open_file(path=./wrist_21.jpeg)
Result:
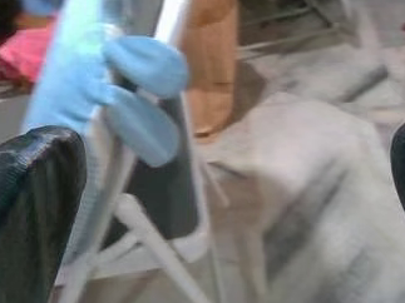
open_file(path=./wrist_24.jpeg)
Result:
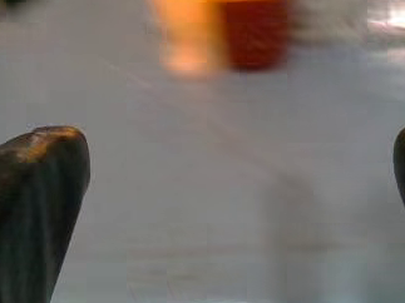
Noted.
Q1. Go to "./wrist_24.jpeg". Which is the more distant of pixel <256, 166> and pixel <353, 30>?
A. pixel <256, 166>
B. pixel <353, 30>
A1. B

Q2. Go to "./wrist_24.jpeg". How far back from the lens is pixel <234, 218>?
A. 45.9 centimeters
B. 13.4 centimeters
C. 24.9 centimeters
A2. C

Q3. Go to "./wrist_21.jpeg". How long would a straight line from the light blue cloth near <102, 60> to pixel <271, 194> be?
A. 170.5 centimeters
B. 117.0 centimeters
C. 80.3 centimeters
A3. C

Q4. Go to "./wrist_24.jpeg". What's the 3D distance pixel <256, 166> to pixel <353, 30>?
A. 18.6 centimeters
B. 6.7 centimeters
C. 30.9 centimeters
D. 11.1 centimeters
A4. A

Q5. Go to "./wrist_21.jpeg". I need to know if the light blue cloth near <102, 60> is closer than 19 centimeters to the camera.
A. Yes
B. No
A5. B

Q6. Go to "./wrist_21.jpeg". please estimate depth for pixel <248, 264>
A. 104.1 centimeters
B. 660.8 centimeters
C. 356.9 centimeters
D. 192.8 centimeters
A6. A

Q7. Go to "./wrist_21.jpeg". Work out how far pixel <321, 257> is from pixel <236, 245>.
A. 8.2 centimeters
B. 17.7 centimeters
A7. B

